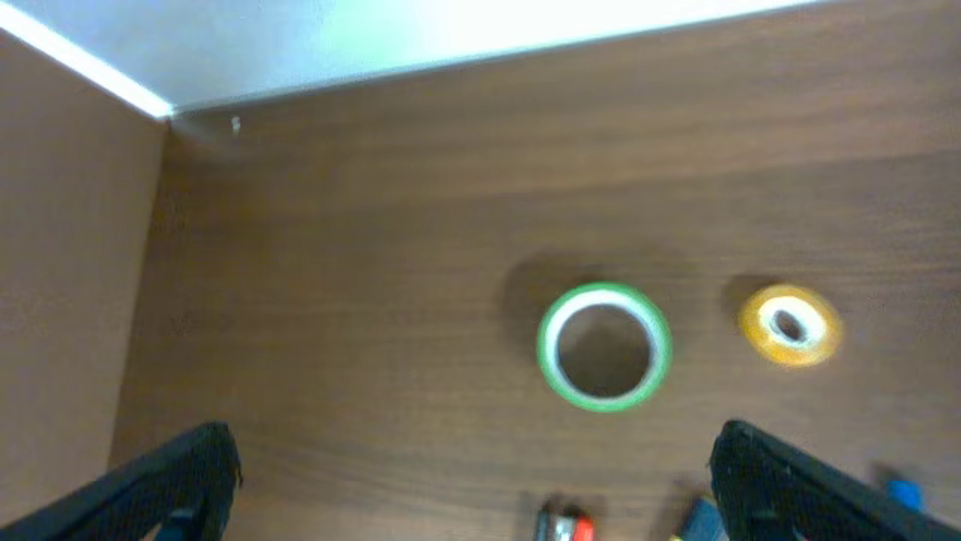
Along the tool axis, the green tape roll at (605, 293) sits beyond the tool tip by ten inches.
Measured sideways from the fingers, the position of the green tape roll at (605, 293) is four inches to the right.
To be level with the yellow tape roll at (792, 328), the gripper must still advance nine inches.
